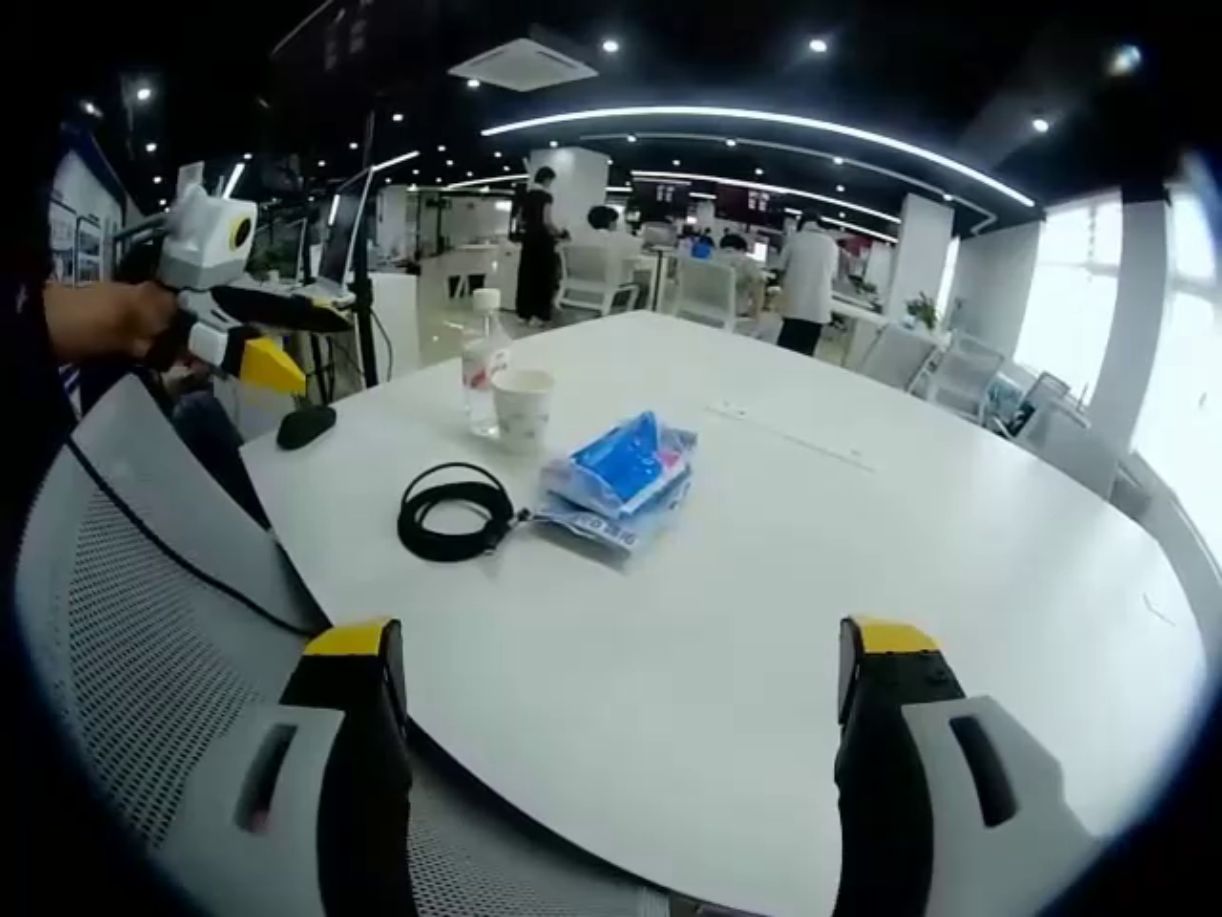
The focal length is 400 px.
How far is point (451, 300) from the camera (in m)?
4.70
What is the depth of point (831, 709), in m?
0.21
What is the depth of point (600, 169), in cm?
498.6
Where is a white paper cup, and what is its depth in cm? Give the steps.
Pixel: (520, 390)
Opposite edges: (523, 369), (523, 451)
Size in the image = 451 - 369 = 82 px
Physical size ≈ 9.6 cm
Distance = focal length · physical size / size in the image = 400 · 9.6 / 82 = 46.8 cm
